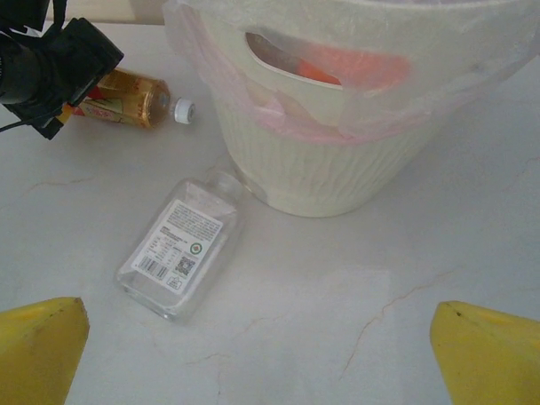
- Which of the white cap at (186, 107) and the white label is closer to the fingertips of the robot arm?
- The white label
